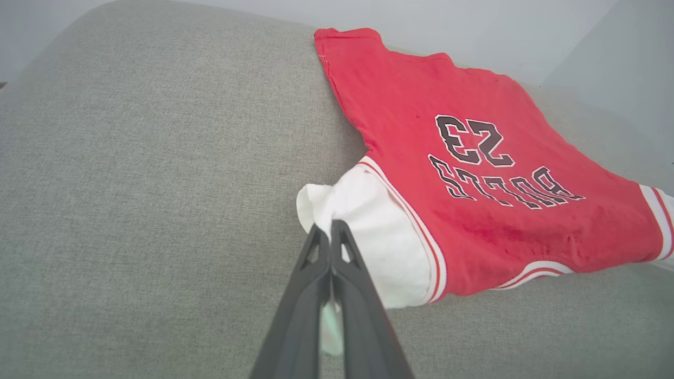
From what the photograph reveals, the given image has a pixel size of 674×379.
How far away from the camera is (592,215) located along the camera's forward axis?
243 mm

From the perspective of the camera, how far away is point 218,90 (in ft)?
0.945

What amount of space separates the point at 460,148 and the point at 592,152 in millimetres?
222

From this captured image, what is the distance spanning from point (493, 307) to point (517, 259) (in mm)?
49

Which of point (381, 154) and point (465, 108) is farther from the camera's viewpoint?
point (465, 108)

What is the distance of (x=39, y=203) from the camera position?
0.677ft

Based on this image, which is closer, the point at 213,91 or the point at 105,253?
the point at 105,253

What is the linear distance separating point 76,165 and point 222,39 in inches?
9.02

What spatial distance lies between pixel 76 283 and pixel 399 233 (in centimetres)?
23.5

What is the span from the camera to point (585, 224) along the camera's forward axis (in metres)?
0.236

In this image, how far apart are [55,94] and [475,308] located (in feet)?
1.510

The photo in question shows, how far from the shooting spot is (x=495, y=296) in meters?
0.236

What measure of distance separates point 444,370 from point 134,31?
507mm

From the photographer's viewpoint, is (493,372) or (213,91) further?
(213,91)

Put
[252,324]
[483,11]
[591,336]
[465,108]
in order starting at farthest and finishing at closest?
[483,11]
[465,108]
[591,336]
[252,324]

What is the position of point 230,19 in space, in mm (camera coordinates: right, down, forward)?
(-158, -252, 380)

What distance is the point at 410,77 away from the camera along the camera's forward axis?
0.351 metres

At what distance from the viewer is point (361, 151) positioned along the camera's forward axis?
277mm

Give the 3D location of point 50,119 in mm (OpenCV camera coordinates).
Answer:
(-283, -69, 244)

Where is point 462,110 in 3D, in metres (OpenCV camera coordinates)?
(0.157, -0.099, 0.330)

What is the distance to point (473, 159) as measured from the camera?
285 millimetres

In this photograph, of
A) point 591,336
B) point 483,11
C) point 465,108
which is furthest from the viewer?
point 483,11

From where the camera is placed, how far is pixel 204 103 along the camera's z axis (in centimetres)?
27.6
